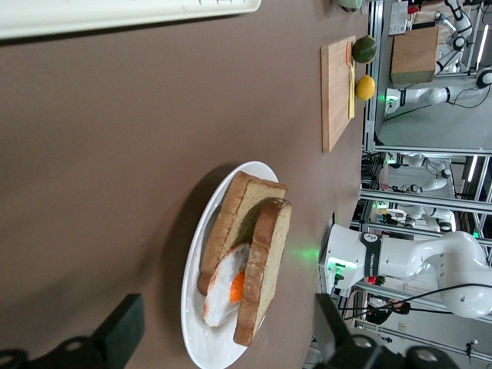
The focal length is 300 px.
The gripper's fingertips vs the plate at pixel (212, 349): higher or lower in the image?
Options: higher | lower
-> higher
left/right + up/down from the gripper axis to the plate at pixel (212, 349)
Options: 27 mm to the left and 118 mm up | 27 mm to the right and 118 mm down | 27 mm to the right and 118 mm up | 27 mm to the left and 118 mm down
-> 27 mm to the left and 118 mm down
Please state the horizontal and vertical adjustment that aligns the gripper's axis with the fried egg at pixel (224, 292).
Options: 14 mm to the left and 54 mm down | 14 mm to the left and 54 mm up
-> 14 mm to the left and 54 mm down
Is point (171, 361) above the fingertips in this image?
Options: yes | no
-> no
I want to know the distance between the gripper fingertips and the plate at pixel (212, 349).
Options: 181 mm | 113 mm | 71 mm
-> 181 mm
